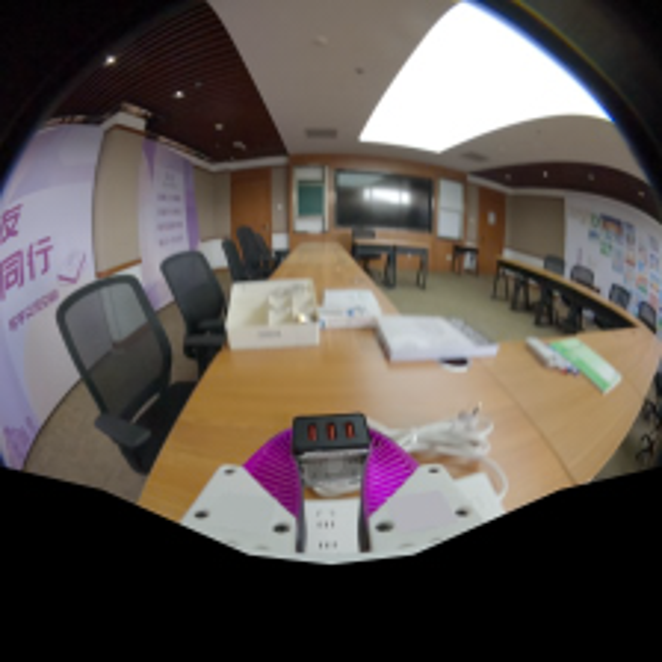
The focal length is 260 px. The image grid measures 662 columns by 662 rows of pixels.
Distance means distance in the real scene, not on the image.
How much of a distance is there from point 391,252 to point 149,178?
12.293 ft

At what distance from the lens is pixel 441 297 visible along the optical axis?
3715 millimetres

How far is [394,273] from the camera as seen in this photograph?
12.685 ft

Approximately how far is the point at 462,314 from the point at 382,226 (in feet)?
10.377

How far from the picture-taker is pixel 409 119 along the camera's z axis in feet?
8.197

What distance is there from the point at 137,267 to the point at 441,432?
10.609 feet

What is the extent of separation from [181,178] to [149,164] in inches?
39.17

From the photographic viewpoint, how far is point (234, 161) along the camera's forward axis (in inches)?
175.69

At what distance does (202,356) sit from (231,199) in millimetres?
5126

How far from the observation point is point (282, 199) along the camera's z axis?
5.051 metres

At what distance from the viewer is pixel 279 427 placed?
359mm

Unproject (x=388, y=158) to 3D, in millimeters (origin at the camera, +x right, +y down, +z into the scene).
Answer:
(1259, -3783, 4673)

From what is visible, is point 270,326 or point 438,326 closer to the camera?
point 270,326

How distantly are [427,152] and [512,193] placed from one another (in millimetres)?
3327

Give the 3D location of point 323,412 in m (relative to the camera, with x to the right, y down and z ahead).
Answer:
(-0.012, 0.128, 0.391)

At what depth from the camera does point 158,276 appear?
290.6 cm

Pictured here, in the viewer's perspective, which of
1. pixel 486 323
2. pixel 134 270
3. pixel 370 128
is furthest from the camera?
pixel 370 128

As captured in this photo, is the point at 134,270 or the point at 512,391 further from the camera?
the point at 134,270

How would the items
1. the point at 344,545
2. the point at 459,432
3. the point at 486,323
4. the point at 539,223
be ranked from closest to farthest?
the point at 344,545, the point at 459,432, the point at 486,323, the point at 539,223

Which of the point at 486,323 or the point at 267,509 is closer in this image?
the point at 267,509

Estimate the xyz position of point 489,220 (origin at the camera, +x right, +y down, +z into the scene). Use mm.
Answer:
(4199, -2925, 5479)

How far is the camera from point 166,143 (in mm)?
2366

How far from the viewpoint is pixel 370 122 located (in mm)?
2766
